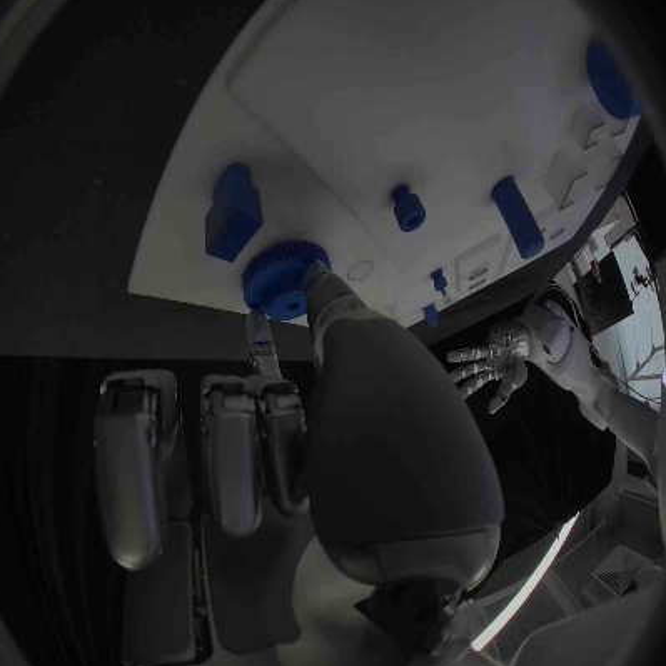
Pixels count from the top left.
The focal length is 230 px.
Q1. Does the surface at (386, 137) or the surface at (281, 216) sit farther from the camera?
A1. the surface at (281, 216)

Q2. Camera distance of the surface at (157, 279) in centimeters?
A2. 10.8 centimetres

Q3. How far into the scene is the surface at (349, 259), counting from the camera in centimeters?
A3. 16.4 centimetres

